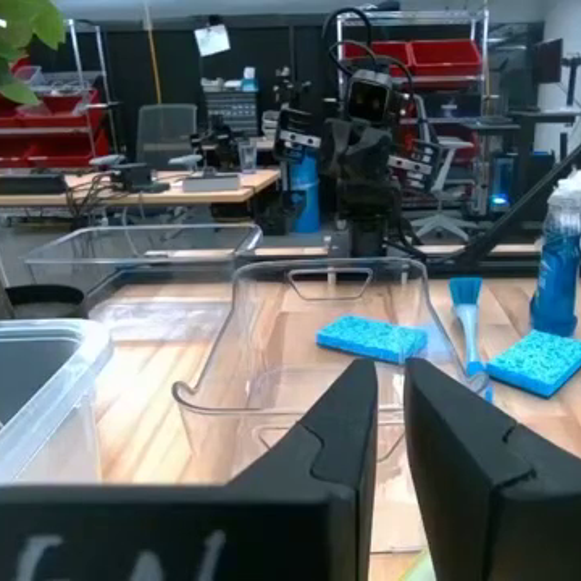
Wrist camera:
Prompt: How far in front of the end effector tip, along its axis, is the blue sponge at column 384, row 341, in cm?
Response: Still 39.1 centimetres.

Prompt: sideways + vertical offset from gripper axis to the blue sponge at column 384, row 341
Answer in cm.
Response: You'd move 2.9 centimetres to the right and 17.1 centimetres down.

